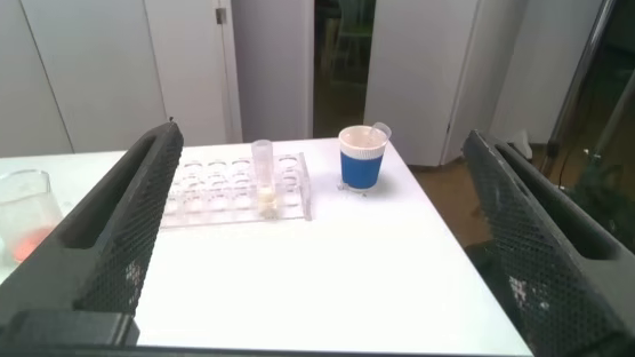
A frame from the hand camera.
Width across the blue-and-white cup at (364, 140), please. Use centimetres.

6.4 cm

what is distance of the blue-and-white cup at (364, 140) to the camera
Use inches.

23.9 in

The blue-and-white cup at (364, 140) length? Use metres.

0.102 m

